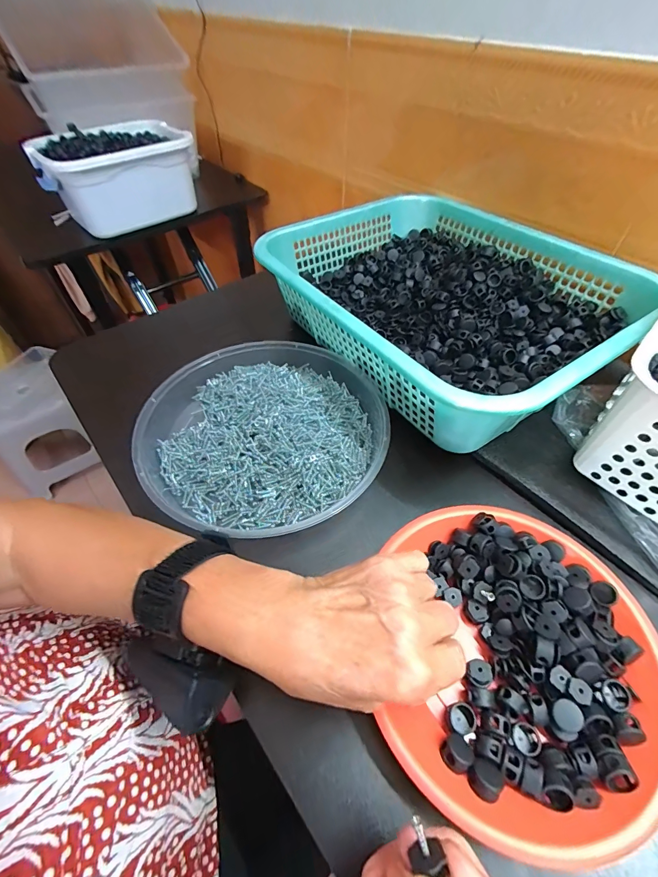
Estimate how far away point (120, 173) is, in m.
0.669
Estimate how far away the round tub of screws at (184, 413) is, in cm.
37.4
